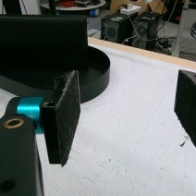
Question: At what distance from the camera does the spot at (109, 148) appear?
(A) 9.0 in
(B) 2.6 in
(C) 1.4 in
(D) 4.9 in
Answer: A

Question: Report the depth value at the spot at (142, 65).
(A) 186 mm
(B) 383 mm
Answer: B

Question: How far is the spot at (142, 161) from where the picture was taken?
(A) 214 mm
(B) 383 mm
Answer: A

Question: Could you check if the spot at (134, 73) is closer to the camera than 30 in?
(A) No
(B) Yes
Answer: B

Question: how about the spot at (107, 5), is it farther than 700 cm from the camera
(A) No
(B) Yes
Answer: A

